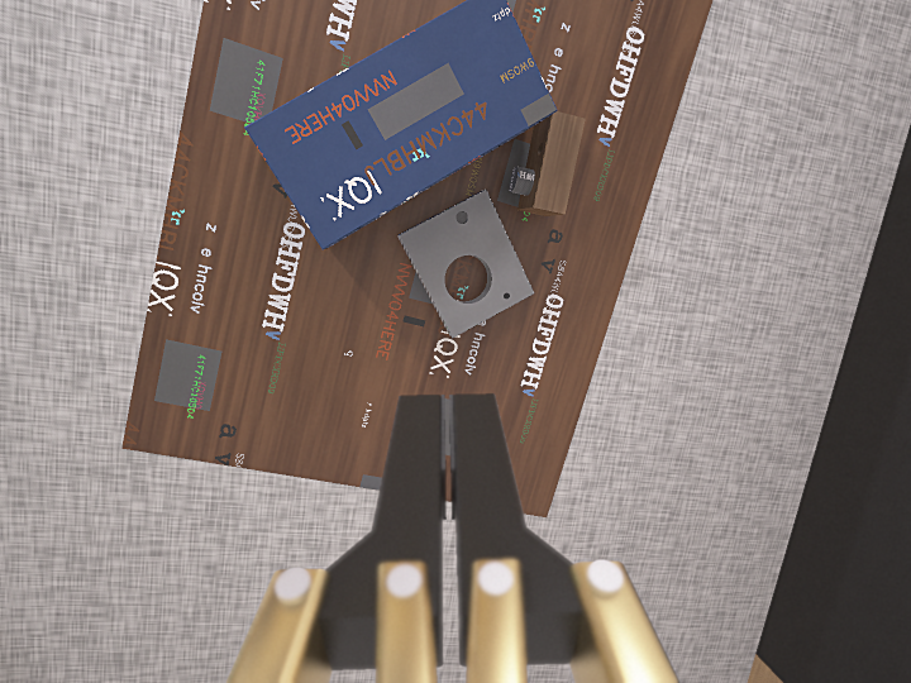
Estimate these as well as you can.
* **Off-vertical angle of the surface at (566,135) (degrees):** 90
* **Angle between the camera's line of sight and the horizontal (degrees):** 74
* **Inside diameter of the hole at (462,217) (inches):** 0.3
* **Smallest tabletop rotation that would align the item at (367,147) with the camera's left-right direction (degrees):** 30
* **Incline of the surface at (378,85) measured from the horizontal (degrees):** 0
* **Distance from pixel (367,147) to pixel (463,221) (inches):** 3.6
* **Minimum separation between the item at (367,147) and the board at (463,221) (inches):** 0.6
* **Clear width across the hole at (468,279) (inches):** 1.3
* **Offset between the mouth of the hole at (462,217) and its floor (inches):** 0.2
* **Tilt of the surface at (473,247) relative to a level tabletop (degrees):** 0
